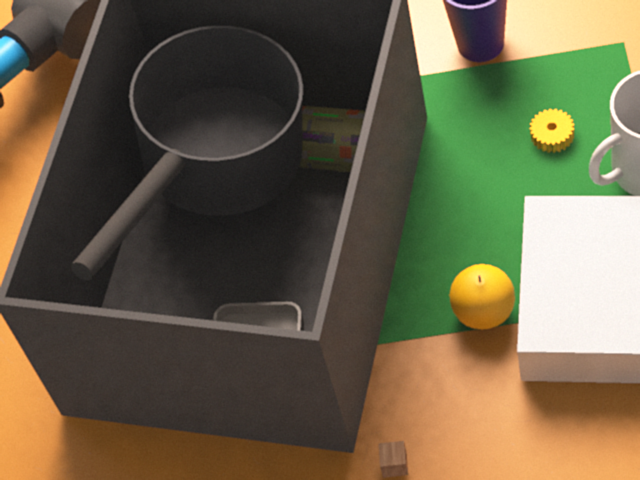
Can you tell how far the point at (218, 43) is from the camera?
A: 7.99 m
B: 16.88 m
C: 3.78 m
D: 1.79 m
=> D: 1.79 m
How far back from the lens is the gear at (552, 130)?
A: 1.02 m
B: 1.85 m
=> B: 1.85 m
In the actual world, the cube at (393, 459) is how far from the gear at (552, 130)?
A: 0.90 m
B: 0.42 m
C: 0.09 m
D: 0.19 m
=> B: 0.42 m
Let me check the distance from the pot at (209, 117) to the mug at (622, 138).
A: 0.42 m
B: 0.82 m
C: 1.58 m
=> A: 0.42 m
